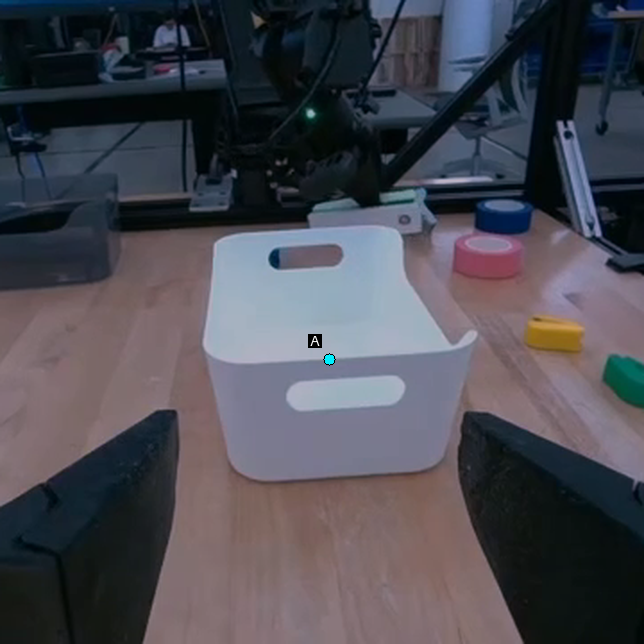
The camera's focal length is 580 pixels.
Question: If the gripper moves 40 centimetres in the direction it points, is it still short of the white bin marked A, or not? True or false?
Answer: false

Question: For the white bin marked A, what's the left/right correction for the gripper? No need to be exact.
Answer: From here, 2 centimetres right.

